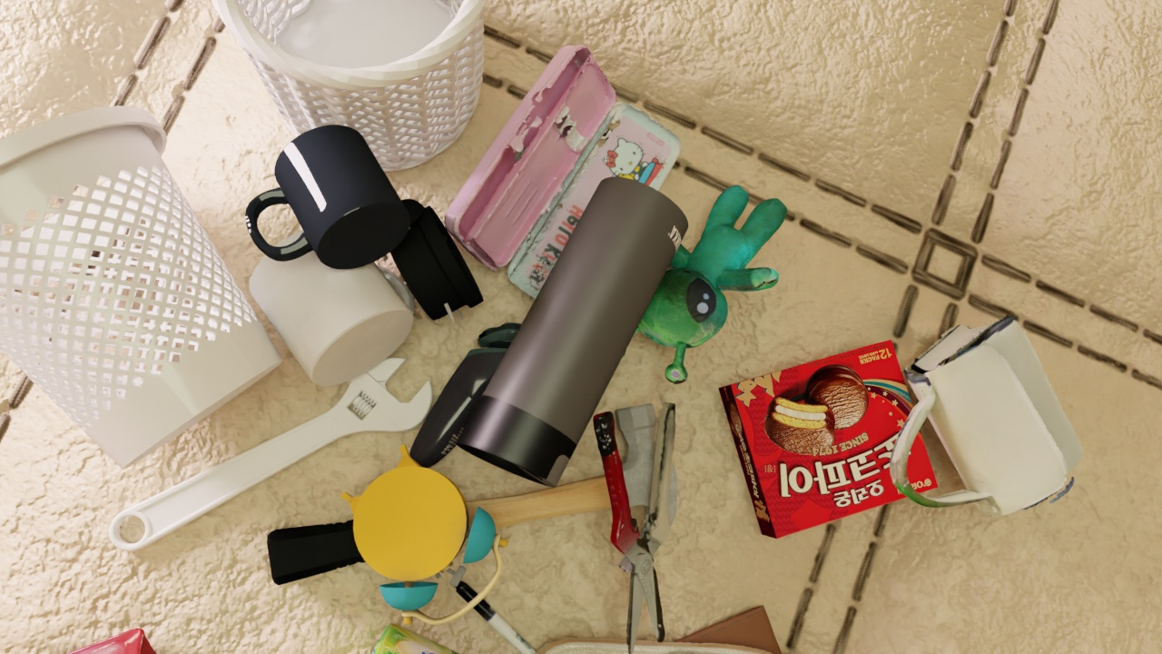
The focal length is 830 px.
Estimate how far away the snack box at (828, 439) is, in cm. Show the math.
Opposite edges: (737, 452), (912, 399)
True span across the line of sight ≈ 16.0 cm
Span in the image = √((912 − 737)² + (452 − 399)²) = 183 px
Distance = focal length × true span ÷ span in the image = 830 × 16.0 ÷ 183 = 72.6 cm
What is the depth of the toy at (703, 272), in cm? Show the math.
Opposite edges: (786, 214), (665, 370)
True span across the line of sight ≈ 17.0 cm
Span in the image = √((786 − 665)² + (370 − 214)²) = 197 px
Distance = focal length × true span ÷ span in the image = 830 × 17.0 ÷ 197 = 71.6 cm
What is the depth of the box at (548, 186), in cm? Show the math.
Opposite edges: (472, 256), (625, 103)
True span across the line of sight ≈ 18.8 cm
Span in the image = √((625 − 472)² + (256 − 103)²) = 216 px
Distance = focal length × true span ÷ span in the image = 830 × 18.8 ÷ 216 = 72.2 cm
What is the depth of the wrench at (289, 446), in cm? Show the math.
Opposite edges: (132, 550), (428, 383)
True span across the line of sight ≈ 27.4 cm
Span in the image = √((428 − 132)² + (550 − 383)²) = 340 px
Distance = focal length × true span ÷ span in the image = 830 × 27.4 ÷ 340 = 66.9 cm
